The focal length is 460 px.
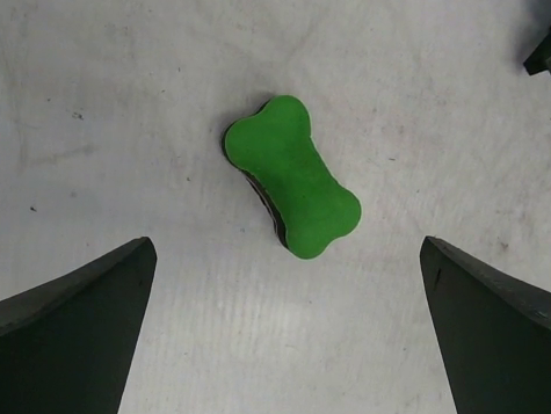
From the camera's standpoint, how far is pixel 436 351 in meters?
0.267

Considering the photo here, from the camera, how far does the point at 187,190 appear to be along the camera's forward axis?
21.0cm

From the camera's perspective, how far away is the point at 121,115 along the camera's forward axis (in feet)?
0.644

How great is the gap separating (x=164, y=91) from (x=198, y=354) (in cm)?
12.6

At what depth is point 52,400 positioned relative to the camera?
9.0 cm

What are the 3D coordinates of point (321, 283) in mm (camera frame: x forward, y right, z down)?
(237, 24, 40)

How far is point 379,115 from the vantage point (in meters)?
0.229

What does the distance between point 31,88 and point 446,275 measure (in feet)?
0.563

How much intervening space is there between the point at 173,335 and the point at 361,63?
16.1cm

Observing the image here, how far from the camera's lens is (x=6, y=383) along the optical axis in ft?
0.248

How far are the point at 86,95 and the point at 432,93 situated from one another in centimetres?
16.8

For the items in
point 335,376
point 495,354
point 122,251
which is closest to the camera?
point 495,354

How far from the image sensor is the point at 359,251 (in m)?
0.240

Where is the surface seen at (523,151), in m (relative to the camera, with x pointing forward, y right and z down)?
(0.259, 0.145, -0.033)

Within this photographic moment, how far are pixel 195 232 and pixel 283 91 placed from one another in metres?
0.078

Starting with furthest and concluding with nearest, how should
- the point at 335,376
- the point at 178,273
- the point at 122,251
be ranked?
the point at 335,376
the point at 178,273
the point at 122,251

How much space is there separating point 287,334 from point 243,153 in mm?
100

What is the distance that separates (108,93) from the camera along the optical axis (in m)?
0.193

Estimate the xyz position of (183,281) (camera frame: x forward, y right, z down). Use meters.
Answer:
(0.217, -0.043, 0.035)

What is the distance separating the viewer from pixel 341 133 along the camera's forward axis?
0.739ft

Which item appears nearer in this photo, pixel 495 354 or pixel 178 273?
pixel 495 354

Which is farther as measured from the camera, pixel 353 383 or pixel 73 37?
pixel 353 383

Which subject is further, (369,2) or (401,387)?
(401,387)
